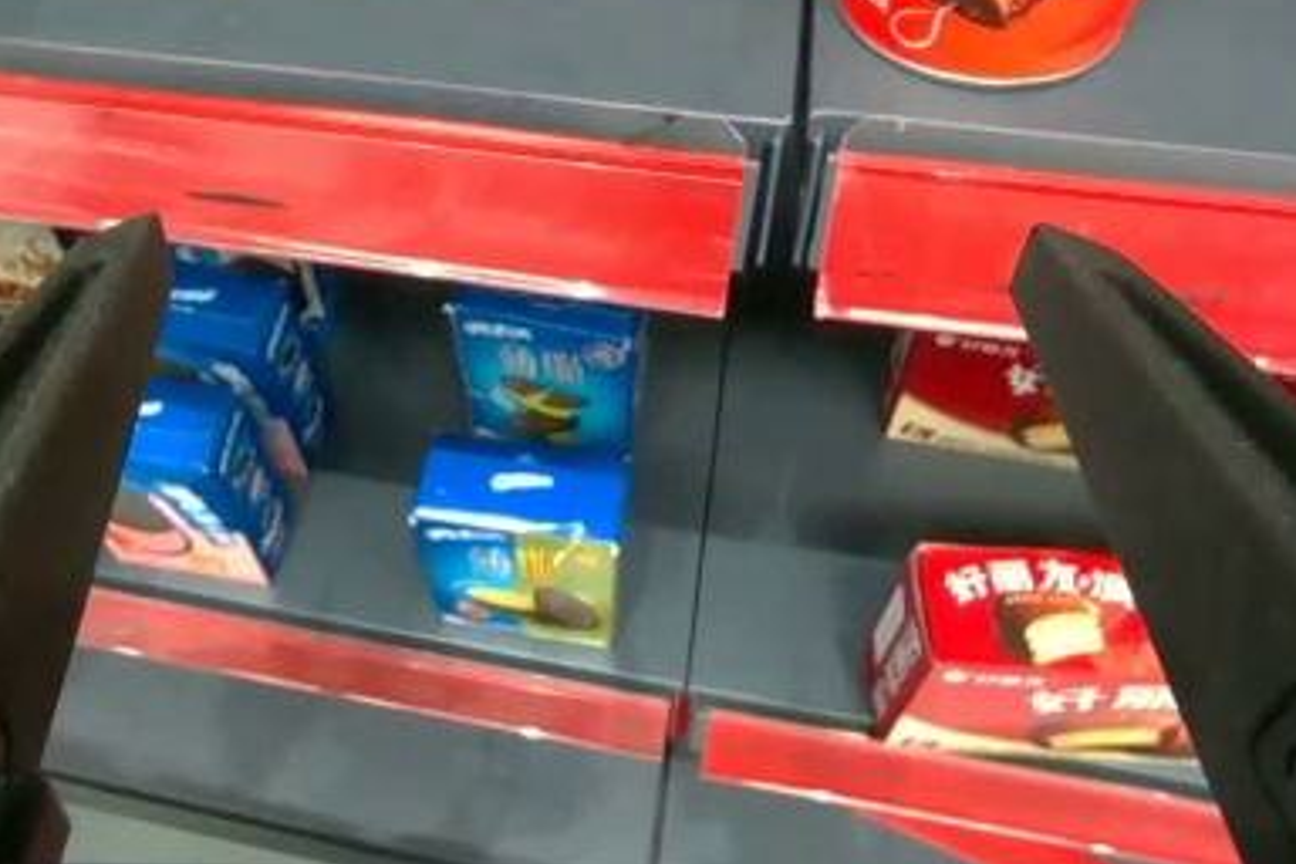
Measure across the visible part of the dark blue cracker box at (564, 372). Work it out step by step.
Physical size ≈ 9.7 cm
Endpoints: (460, 359), (637, 382)
Size in the image = √((637 − 460)² + (382 − 359)²) = 178 px
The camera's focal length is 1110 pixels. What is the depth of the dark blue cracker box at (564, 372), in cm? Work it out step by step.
Depth = focal length × physical size ÷ size in the image = 1110 × 9.7 ÷ 178 = 60.5 cm
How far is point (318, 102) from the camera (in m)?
0.277
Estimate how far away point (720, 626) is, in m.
0.608
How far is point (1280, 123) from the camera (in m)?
0.242
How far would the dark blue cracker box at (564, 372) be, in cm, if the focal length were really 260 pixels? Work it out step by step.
Depth = focal length × physical size ÷ size in the image = 260 × 9.7 ÷ 178 = 14.2 cm
